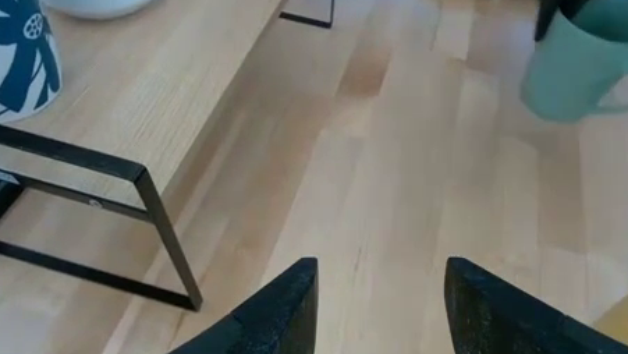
side shift to align with the teal green ceramic mug - 200 mm right
forward end effector travel left to the teal green ceramic mug - 295 mm
